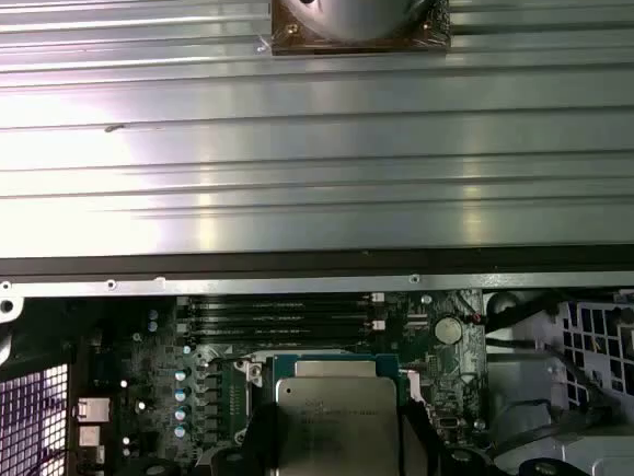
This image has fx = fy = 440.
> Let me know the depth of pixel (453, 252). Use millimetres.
approximately 198 millimeters
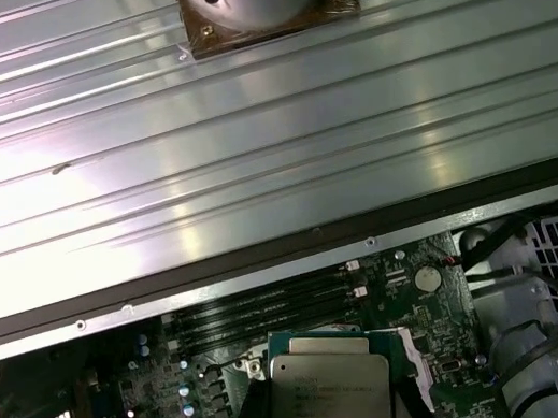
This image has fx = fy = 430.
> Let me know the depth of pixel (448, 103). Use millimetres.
approximately 372 millimeters
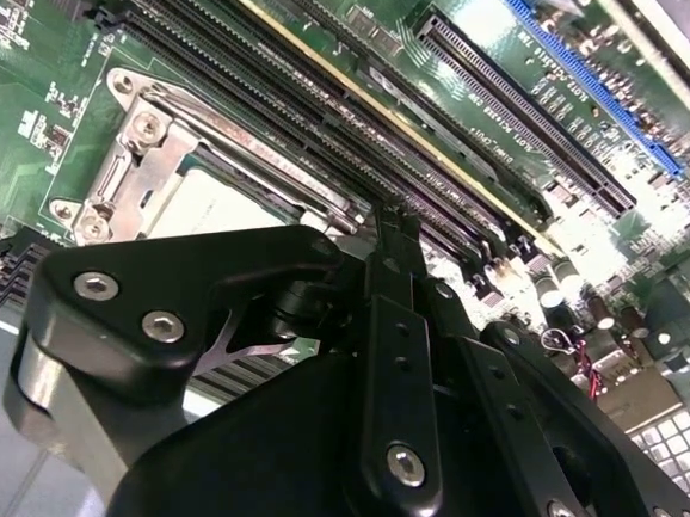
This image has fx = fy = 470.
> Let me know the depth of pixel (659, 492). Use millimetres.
approximately 81 millimeters
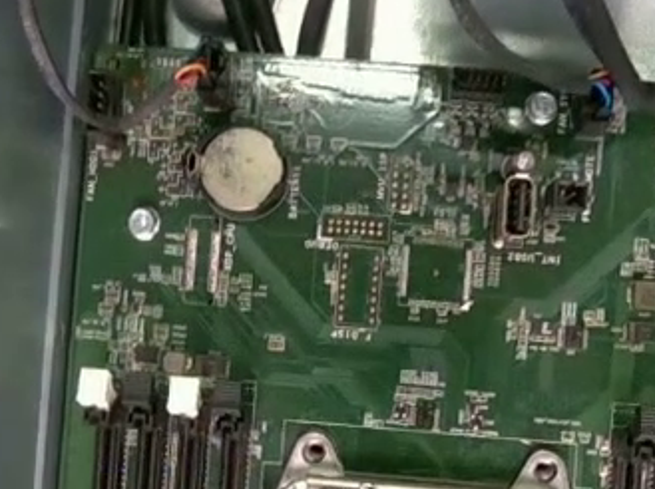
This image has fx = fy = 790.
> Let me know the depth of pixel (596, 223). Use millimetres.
approximately 192 millimeters
